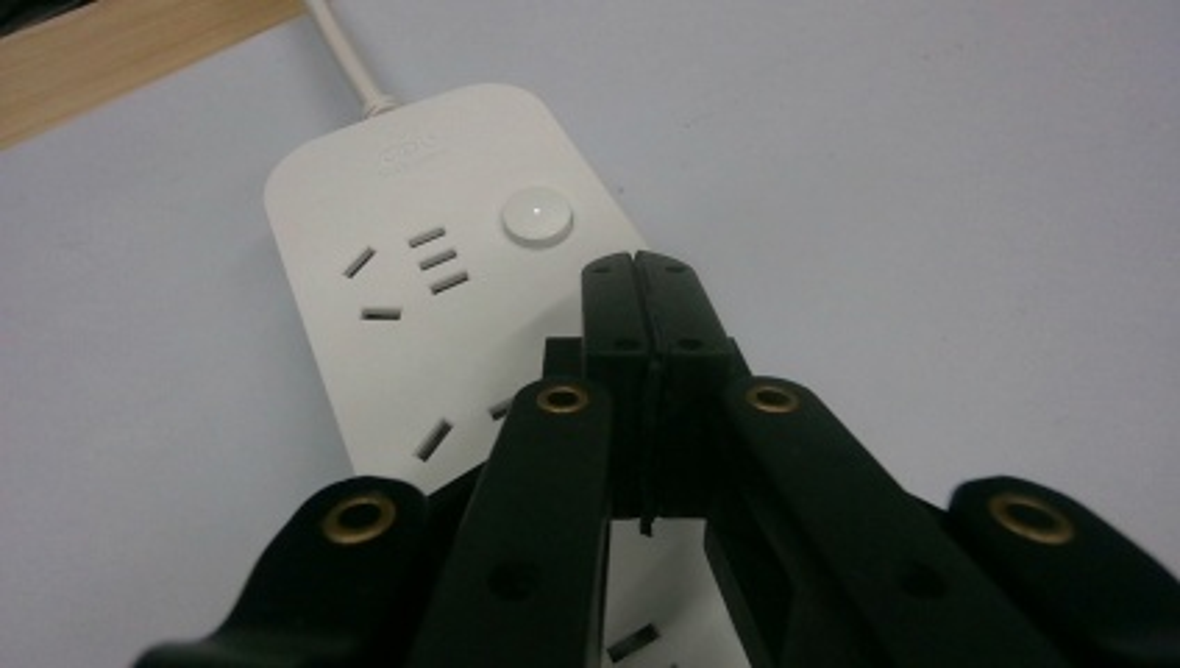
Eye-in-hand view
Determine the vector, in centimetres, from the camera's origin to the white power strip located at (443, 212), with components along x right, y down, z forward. (-3.1, -2.5, 12.6)
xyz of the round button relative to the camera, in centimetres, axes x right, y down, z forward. (-1.1, -2.4, 12.3)
